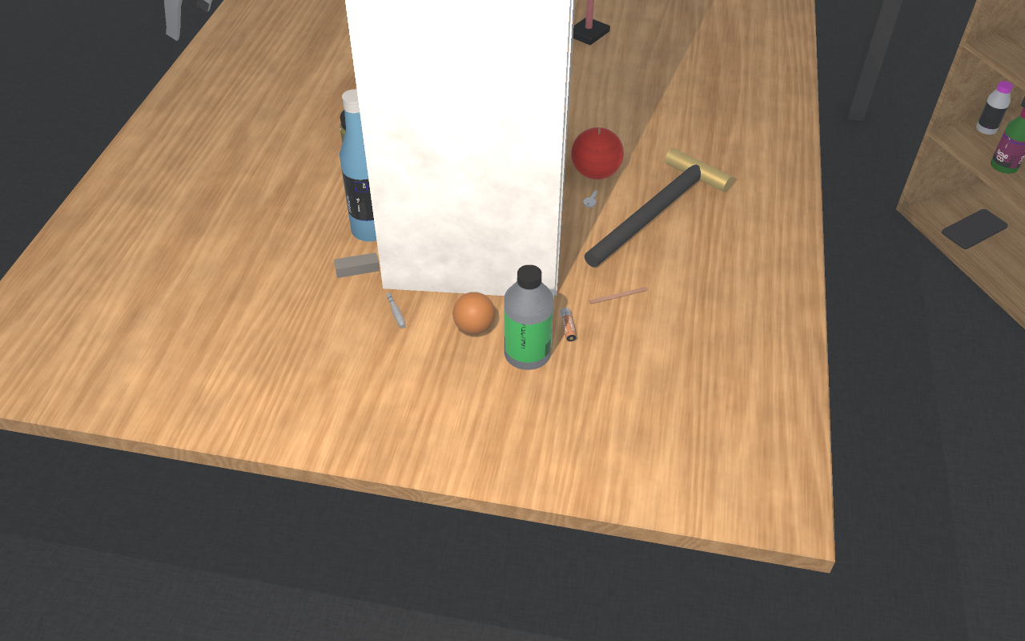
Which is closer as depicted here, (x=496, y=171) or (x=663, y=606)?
(x=496, y=171)

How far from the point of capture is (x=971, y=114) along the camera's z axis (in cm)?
225.1

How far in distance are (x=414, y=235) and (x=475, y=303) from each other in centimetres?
12.2

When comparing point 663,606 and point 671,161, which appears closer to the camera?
point 671,161

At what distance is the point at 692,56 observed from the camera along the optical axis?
1762 millimetres

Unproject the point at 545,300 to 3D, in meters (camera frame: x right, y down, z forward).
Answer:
(0.041, -0.025, 1.180)

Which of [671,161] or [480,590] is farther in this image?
[480,590]

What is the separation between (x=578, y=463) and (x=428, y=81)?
0.479m

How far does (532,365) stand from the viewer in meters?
1.244

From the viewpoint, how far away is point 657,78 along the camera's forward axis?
1713 mm

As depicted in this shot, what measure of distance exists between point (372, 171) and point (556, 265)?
10.93 inches

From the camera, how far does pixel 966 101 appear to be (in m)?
2.209

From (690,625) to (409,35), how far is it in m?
1.116

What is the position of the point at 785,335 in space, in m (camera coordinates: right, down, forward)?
(0.366, 0.020, 1.293)

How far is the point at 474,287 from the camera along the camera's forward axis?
1.333 m

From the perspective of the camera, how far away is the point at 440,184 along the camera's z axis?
120.5cm

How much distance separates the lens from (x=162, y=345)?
1274mm
